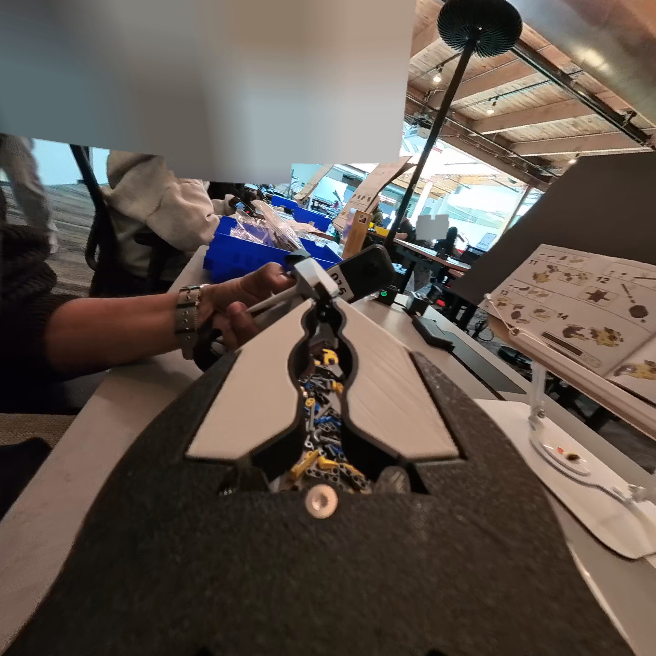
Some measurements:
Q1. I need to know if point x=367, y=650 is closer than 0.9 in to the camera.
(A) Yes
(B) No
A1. (B) No

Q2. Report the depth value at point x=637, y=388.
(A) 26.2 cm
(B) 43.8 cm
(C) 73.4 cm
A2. (A) 26.2 cm

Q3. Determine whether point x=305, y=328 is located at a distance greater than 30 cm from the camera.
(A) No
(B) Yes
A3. (A) No

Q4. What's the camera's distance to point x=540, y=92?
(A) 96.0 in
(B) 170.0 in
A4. (B) 170.0 in

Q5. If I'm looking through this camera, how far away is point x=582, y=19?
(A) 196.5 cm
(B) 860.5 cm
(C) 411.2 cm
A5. (A) 196.5 cm

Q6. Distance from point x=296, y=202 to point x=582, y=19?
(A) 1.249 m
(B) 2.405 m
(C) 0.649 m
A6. (B) 2.405 m

